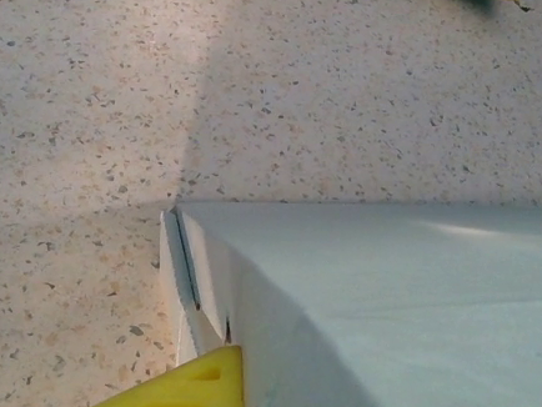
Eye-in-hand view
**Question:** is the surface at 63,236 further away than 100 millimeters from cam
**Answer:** yes

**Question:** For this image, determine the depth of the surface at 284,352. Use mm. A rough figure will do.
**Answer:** roughly 70 millimeters

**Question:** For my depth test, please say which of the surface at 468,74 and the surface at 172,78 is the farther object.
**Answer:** the surface at 468,74

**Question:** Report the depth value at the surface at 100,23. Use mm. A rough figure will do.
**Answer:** roughly 235 millimeters

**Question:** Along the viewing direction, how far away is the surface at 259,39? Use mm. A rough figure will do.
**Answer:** roughly 265 millimeters

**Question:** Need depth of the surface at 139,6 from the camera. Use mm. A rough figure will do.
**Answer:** roughly 249 millimeters

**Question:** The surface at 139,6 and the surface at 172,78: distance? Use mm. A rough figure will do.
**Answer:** roughly 50 millimeters

